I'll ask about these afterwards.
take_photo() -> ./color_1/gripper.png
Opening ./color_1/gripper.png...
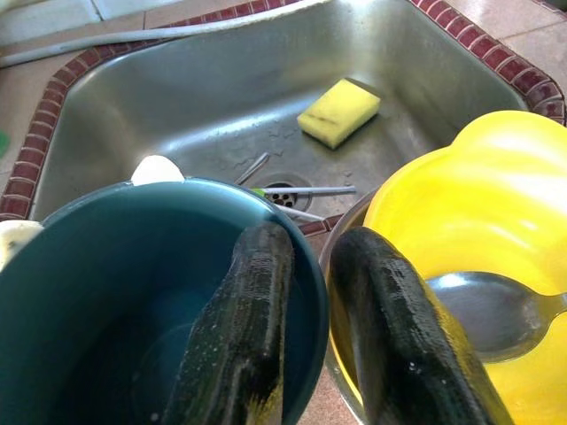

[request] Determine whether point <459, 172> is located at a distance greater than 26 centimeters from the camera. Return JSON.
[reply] {"estimate": false}
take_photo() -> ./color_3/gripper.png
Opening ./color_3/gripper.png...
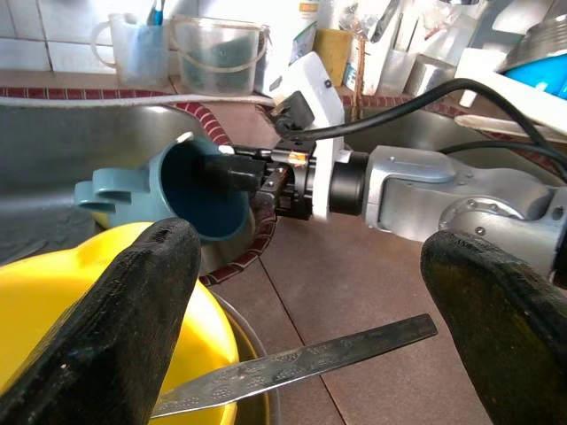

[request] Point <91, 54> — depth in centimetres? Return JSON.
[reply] {"estimate_cm": 48.4}
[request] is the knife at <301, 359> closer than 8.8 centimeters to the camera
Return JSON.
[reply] {"estimate": false}
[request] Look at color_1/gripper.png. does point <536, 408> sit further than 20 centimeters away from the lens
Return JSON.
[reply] {"estimate": false}
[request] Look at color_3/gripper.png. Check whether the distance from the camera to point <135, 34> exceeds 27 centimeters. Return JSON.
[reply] {"estimate": true}
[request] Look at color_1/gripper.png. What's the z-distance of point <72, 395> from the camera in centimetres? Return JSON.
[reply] {"estimate_cm": 13.4}
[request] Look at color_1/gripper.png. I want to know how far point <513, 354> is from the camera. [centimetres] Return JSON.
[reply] {"estimate_cm": 13.8}
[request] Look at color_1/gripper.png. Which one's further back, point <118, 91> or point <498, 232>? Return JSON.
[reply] {"estimate": "point <118, 91>"}
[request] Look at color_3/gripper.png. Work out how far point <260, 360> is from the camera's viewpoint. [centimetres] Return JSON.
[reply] {"estimate_cm": 12.7}
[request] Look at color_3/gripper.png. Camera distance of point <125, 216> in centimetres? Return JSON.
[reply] {"estimate_cm": 25.0}
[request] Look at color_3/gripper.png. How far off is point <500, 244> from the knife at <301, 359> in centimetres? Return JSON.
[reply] {"estimate_cm": 14.9}
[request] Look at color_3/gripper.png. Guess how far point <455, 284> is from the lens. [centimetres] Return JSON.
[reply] {"estimate_cm": 8.5}
